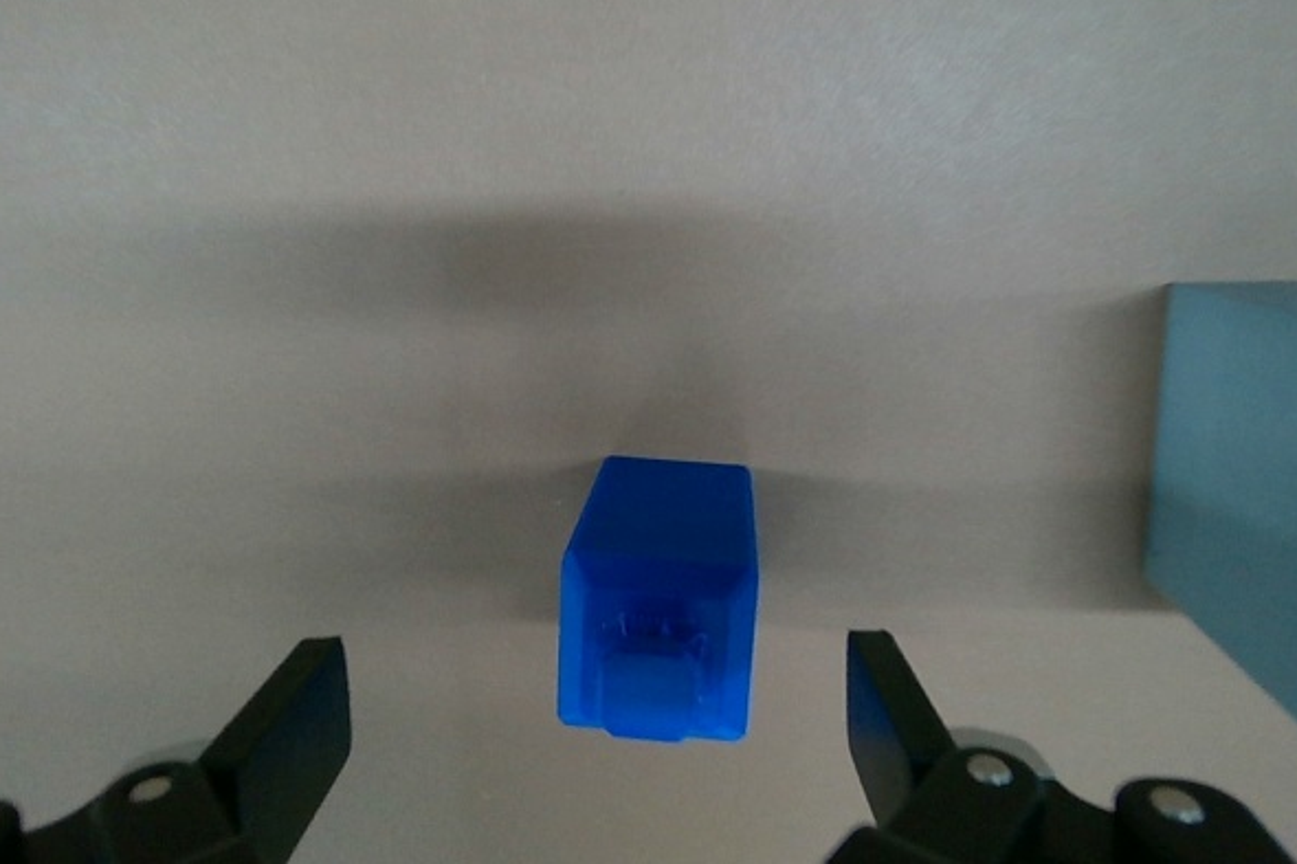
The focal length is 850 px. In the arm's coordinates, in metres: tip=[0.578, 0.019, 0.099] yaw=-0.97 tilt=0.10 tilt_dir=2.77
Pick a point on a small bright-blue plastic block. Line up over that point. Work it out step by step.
Small bright-blue plastic block: pixel (660, 579)
Spot straight below the gripper: (632, 532)
Gap right in the picture: about 0.007 m
Gap up in the picture: about -0.007 m
Picture right, in the arm's axes = (cos(yaw), sin(yaw)) = (cos(-0.97), sin(-0.97)) = (0.565, -0.825)
Picture up, in the arm's axes = (-sin(yaw), cos(yaw)) = (0.825, 0.565)
Move = gap right * picture right + gap up * picture up = 0.007 * (0.565, -0.825) + (-0.007) * (0.825, 0.565) = (-0.002, -0.010) m
Goal = tip + move = (0.578, 0.019) + (-0.002, -0.010) = (0.576, 0.009) m
Length of the move = sqrt((-0.002)^2 + (-0.010)^2) = 0.010 m
Lined up before moving (within 0.02 m)? 0.010 < 0.02, so yes
